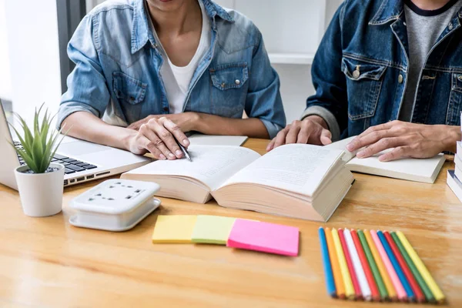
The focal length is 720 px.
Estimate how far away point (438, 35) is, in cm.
155.0
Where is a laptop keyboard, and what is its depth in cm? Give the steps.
Location: (64, 161)
Edges: (15, 145), (95, 167)
Apparent size = √((95 - 15)² + (167 - 145)²) = 83 px
True size ≈ 13.7 cm
Depth = focal length · true size / apparent size = 720 · 13.7 / 83 = 118.8 cm
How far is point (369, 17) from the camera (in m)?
1.61
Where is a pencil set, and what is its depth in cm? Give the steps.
Location: (376, 267)
Edges: (322, 249), (443, 295)
Apparent size = √((443 - 322)² + (295 - 249)²) = 129 px
True size ≈ 15.6 cm
Depth = focal length · true size / apparent size = 720 · 15.6 / 129 = 87.1 cm
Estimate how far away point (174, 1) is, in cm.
146.7
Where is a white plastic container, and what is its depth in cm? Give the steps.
Location: (115, 205)
Edges: (69, 219), (159, 188)
Apparent size = √((159 - 69)² + (219 - 188)²) = 95 px
True size ≈ 13.0 cm
Depth = focal length · true size / apparent size = 720 · 13.0 / 95 = 98.5 cm
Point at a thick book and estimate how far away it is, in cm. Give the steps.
Location: (256, 179)
Edges: (124, 174), (350, 183)
Apparent size = √((350 - 124)² + (183 - 174)²) = 226 px
True size ≈ 34.0 cm
Depth = focal length · true size / apparent size = 720 · 34.0 / 226 = 108.3 cm
